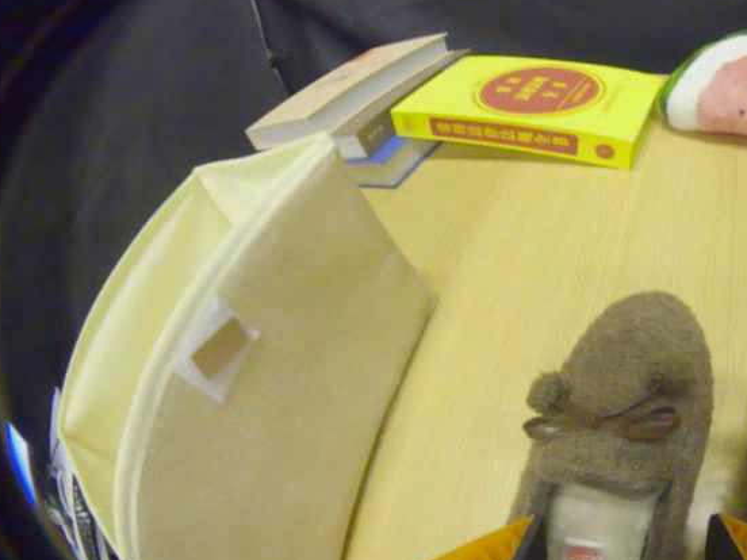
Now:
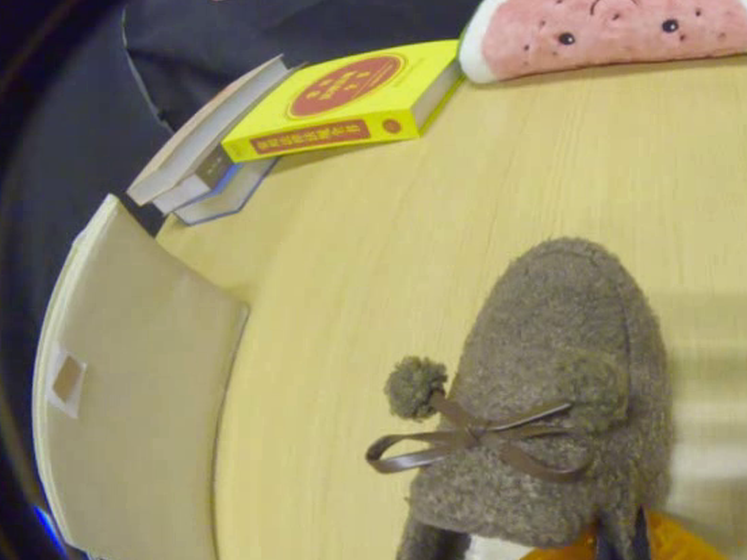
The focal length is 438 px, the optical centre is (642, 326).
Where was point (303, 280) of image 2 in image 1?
[516, 286]
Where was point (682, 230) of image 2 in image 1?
out of view
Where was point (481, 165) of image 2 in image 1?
[708, 218]
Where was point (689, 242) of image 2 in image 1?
out of view
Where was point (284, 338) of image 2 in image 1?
[497, 343]
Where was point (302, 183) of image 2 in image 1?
[482, 179]
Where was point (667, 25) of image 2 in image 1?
out of view
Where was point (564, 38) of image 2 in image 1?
out of view
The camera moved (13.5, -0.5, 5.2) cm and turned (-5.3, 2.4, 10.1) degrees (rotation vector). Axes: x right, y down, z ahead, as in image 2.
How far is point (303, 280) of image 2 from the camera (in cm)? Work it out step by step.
In image 1: (516, 286)
Lens distortion: too large to triangulate
Estimated depth ≈ 24.2 cm
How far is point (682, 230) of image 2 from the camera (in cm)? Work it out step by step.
In image 1: out of view, so can't triangulate
Estimated depth ≈ 23.3 cm
